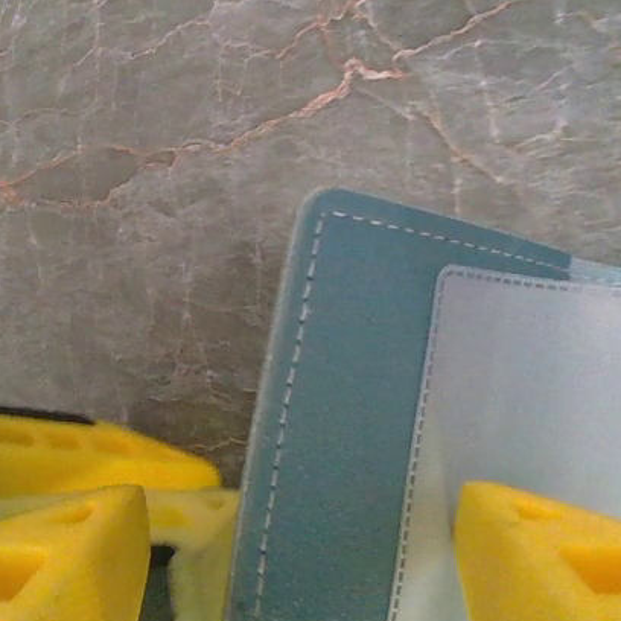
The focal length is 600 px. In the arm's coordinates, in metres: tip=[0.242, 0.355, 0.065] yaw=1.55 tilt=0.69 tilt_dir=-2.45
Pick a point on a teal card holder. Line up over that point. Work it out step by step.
Teal card holder: pixel (338, 384)
Where the gripper would land: (301, 509)
Error right in the image ≈ 0.005 m
Error up in the image ≈ 0.019 m
Image right, in the arm's axes = (cos(yaw), sin(yaw)) = (cos(1.55), sin(1.55)) = (0.021, 1.000)
Image up, in the arm's axes = (-sin(yaw), cos(yaw)) = (-1.000, 0.021)
Move = error right × image right + error up × image up = 0.005 × (0.021, 1.000) + 0.019 × (-1.000, 0.021) = (-0.019, 0.005) m
New position = tip + move = (0.242, 0.355) + (-0.019, 0.005) = (0.223, 0.360) m
Length of the move = √((-0.019)² + 0.005²) = 0.01965 m
Lined up before moving (within 0.02 m)? 0.01965 < 0.02, so yes
